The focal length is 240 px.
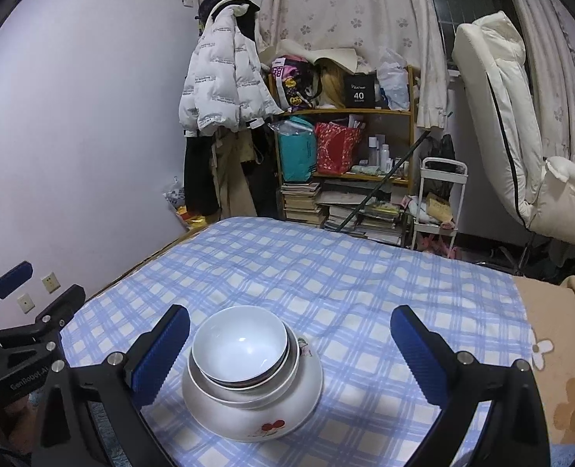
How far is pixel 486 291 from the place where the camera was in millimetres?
350

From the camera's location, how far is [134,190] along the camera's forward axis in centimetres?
111.8

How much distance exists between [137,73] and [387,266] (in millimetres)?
1499

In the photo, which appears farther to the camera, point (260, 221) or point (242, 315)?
point (260, 221)

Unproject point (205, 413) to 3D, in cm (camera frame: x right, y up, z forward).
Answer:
(-10.2, -22.2, 22.3)

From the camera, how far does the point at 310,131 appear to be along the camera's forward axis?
42.04 inches

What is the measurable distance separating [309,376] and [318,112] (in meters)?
1.089

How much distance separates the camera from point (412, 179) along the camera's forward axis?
0.970 metres

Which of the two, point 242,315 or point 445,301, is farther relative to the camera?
point 445,301

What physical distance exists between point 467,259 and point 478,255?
0.396 feet

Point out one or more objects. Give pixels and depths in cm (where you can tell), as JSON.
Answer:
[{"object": "blue checked cloth", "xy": [330, 275], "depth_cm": 47.2}, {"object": "white recliner", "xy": [505, 116]}, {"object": "cluttered shelf", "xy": [342, 135], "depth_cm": 103.1}, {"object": "tan flowered blanket", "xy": [563, 349]}, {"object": "plain white bowl", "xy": [241, 349], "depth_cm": 27.5}]

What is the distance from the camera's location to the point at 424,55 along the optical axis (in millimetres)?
652

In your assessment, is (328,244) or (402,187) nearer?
(328,244)

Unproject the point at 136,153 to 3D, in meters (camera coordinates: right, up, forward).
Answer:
(-0.830, 0.443, 1.077)

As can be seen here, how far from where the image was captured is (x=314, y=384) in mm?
264

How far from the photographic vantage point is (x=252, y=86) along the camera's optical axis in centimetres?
97.2

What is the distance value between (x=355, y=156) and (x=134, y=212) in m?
1.229

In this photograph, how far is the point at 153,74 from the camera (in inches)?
39.25
